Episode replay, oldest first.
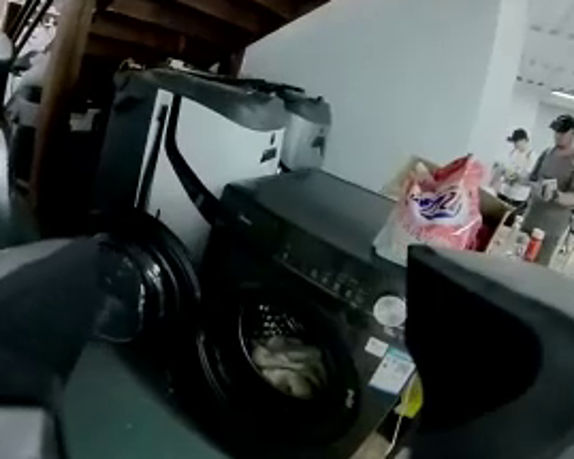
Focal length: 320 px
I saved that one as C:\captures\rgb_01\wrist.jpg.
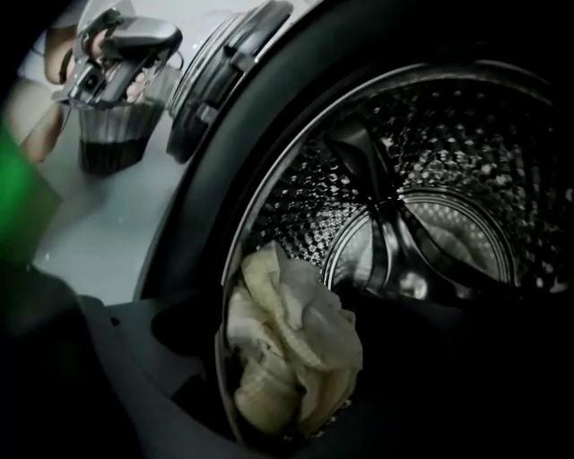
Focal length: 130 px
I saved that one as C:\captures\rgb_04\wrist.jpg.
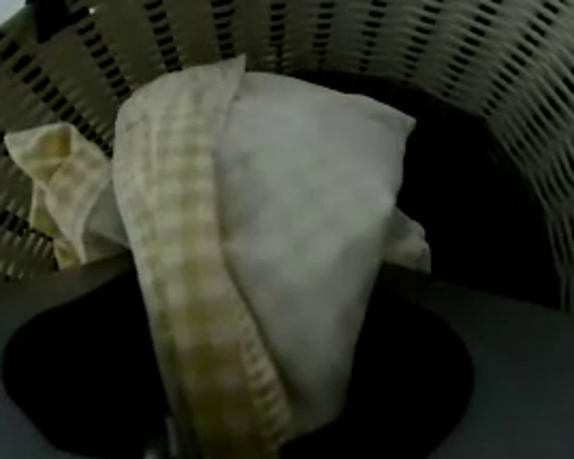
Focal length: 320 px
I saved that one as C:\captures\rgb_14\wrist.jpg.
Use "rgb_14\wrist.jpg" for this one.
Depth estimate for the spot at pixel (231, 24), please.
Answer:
0.18 metres
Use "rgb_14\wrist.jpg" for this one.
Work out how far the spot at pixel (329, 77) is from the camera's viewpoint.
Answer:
0.26 metres
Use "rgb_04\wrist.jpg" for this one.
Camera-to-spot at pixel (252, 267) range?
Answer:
0.18 metres
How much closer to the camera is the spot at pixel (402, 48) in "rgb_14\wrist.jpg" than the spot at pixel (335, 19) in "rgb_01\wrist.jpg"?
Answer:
1.60 metres
